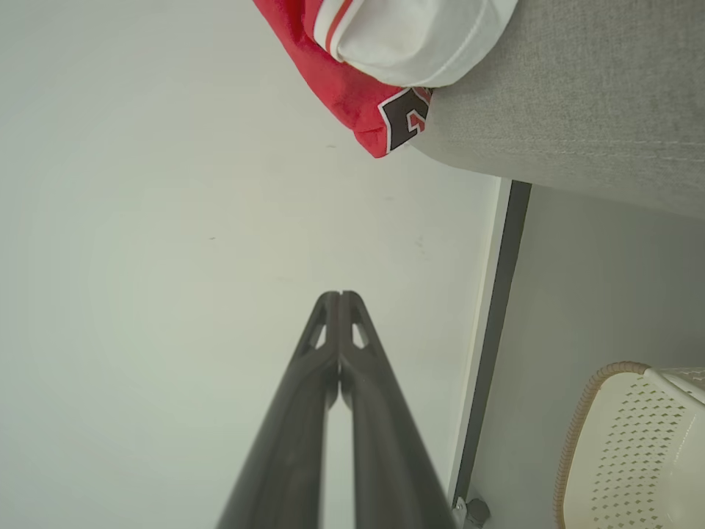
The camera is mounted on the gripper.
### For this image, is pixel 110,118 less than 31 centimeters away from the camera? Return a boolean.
false

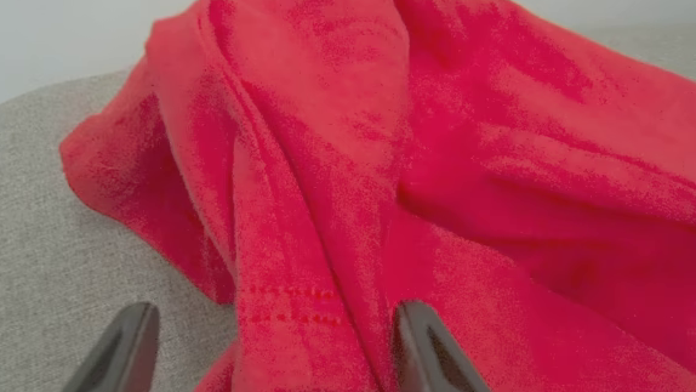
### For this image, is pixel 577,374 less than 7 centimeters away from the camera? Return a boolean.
false

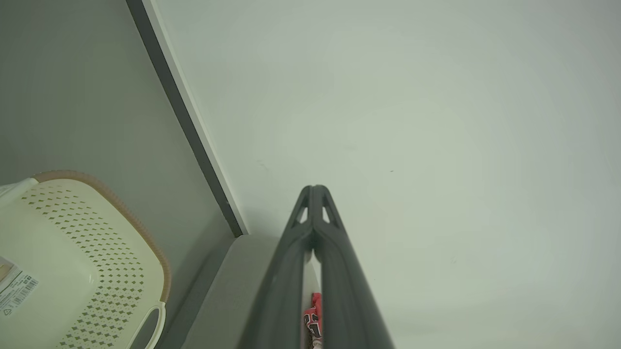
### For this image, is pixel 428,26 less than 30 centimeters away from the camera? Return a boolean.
false

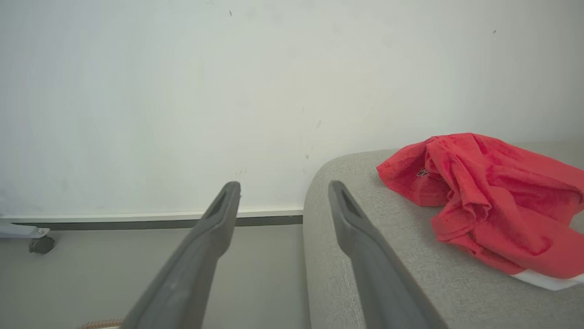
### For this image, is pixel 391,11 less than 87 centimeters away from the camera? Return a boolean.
true

